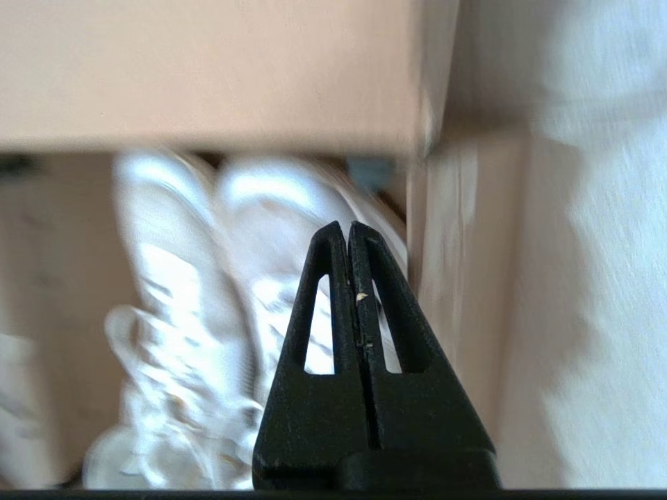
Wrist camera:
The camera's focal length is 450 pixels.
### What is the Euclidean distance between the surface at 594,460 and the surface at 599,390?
0.041m

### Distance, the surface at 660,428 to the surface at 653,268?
0.079m

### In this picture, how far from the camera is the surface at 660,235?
0.209m

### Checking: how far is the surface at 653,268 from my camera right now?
0.208m

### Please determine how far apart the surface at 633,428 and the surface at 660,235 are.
0.097m

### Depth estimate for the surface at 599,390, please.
0.233m

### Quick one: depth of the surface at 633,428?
0.228m

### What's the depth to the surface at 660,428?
0.221m

